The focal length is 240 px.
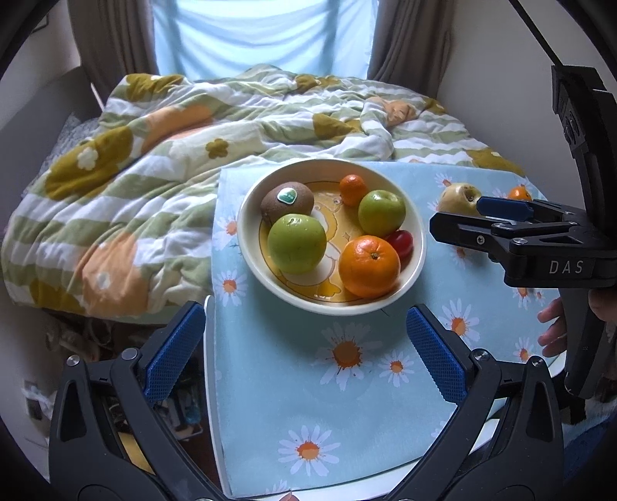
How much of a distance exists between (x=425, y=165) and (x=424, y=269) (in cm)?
21.2

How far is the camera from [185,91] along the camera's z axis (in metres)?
0.629

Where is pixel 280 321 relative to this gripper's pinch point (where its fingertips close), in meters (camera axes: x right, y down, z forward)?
(-0.024, 0.045, 0.079)

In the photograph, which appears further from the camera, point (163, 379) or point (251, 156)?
point (251, 156)

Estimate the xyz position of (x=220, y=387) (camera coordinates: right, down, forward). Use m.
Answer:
(-0.075, 0.132, 0.165)

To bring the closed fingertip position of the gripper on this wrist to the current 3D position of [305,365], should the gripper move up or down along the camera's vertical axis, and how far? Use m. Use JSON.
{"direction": "down", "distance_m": 0.079}

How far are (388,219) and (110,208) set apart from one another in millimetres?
644

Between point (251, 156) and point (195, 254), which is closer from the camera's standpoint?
point (195, 254)

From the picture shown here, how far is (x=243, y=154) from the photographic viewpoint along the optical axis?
24.48 inches

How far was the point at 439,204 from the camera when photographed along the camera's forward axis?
0.938ft

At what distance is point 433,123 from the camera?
829 millimetres

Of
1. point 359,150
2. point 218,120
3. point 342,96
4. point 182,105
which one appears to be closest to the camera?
point 359,150

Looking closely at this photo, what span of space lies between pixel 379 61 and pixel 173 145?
1.254m

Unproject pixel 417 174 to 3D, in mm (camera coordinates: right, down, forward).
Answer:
(179, -99, 348)

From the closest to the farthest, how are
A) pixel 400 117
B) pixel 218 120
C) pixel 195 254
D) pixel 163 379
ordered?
pixel 163 379
pixel 195 254
pixel 218 120
pixel 400 117

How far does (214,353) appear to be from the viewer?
7.14 inches

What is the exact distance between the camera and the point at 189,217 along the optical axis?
458 millimetres

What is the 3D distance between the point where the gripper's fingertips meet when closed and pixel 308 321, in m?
0.093

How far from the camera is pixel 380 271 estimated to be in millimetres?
189

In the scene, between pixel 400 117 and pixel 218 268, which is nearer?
pixel 218 268

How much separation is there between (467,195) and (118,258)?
0.671m

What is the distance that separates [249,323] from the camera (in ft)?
0.673

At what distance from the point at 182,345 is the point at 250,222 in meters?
0.171

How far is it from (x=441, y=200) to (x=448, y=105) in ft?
4.151

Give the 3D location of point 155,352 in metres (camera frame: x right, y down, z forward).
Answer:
(-0.055, 0.042, 0.066)

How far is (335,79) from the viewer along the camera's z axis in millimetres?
974

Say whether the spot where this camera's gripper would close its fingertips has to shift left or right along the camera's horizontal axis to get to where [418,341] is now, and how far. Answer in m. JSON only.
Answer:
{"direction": "right", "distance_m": 0.052}
